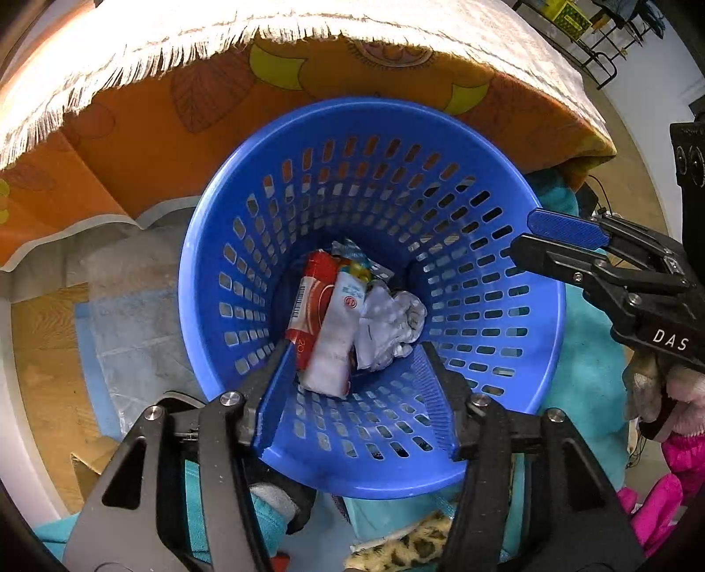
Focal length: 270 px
Q1. Which one is farther, camera-wise: pixel (209, 97) or the red-and-white wrapper at (311, 308)? It may not be in the frame, in which case answer 'not visible'.
A1. red-and-white wrapper at (311, 308)

Q2. Any white packet in view?
A2. yes

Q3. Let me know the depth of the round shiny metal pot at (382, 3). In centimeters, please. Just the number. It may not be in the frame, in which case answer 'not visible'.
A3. not visible

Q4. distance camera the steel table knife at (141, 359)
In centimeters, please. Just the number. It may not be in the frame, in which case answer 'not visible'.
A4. not visible

Q5. How far is the blue perforated basket at (518, 308) from where the picture was taken in centimeters? Just the number. It may not be in the frame, in which case answer 'not visible'.
A5. 20.0

